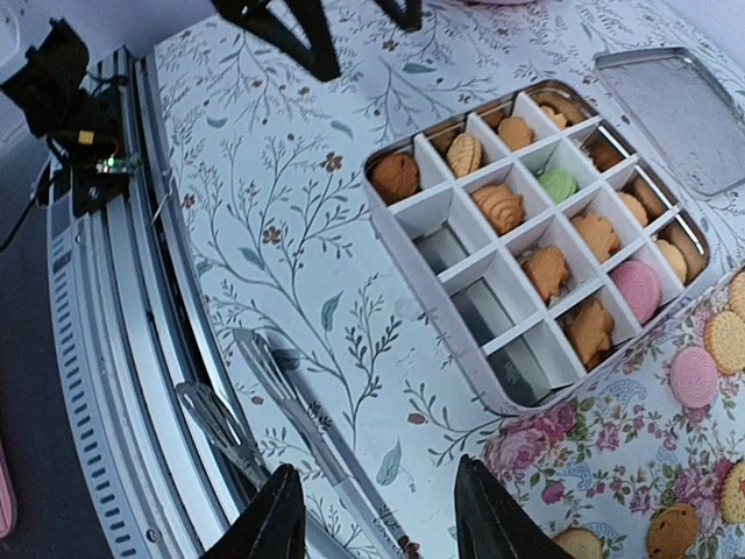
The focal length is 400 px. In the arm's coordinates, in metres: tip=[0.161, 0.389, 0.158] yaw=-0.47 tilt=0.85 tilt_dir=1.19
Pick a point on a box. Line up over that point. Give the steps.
Box: at (408, 249)
Going straight down, the gripper lands at: (402, 455)
Offset right in the image ≈ 0.009 m
Offset up in the image ≈ 0.111 m
Image right, in the arm's axes = (cos(yaw), sin(yaw)) = (cos(-0.47), sin(-0.47)) = (0.892, -0.453)
Image up, in the arm's axes = (-sin(yaw), cos(yaw)) = (0.453, 0.892)
Move = offset right * image right + offset up * image up = 0.009 * (0.892, -0.453) + 0.111 * (0.453, 0.892) = (0.058, 0.095) m
Goal = tip + move = (0.161, 0.389) + (0.058, 0.095) = (0.219, 0.484) m
Distance to move = sqrt(0.058^2 + 0.095^2) = 0.111 m
Lined up to begin with (within 0.02 m)? 0.111 >= 0.02, so no
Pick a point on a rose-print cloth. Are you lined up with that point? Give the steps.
Rose-print cloth: at (605, 447)
Going straight down, the gripper lands at: (402, 455)
Offset right in the image ≈ 0.132 m
Offset up in the image ≈ -0.009 m, after correcting for the viewing angle (in raw pixels, the point is above the landing spot)
Image right, in the arm's axes = (cos(yaw), sin(yaw)) = (cos(-0.47), sin(-0.47)) = (0.892, -0.453)
Image up, in the arm's axes = (-sin(yaw), cos(yaw)) = (0.453, 0.892)
Move = offset right * image right + offset up * image up = 0.132 * (0.892, -0.453) + (-0.009) * (0.453, 0.892) = (0.114, -0.068) m
Goal = tip + move = (0.161, 0.389) + (0.114, -0.068) = (0.275, 0.321) m
Distance to move = sqrt(0.114^2 + (-0.068)^2) = 0.133 m
Lined up (within 0.02 m)? 0.133 >= 0.02, so no
